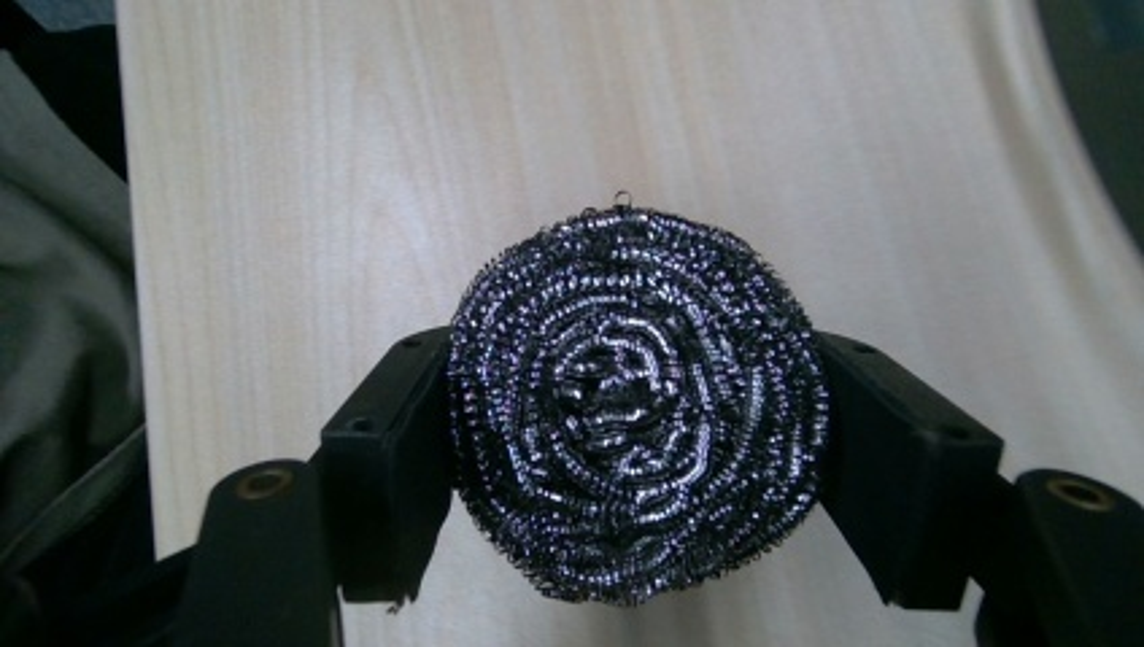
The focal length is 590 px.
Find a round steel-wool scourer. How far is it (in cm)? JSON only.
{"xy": [638, 384], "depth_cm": 7.0}
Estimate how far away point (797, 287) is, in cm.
13.6
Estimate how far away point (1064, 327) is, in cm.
12.9
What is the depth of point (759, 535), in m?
0.071
